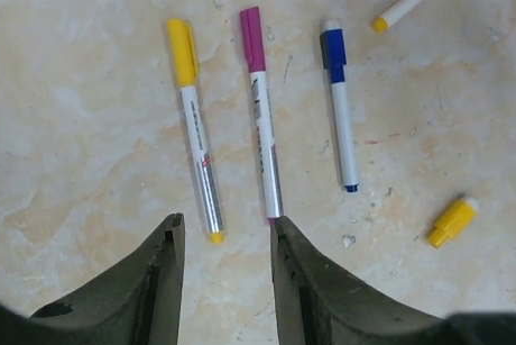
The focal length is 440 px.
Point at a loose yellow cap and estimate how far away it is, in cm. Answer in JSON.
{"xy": [453, 221], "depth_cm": 28.8}
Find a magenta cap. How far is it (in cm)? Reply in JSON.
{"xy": [251, 38], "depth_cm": 27.2}
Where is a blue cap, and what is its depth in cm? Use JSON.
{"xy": [332, 51], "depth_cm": 27.5}
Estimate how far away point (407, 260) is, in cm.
29.7
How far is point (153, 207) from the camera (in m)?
0.28
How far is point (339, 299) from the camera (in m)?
0.08
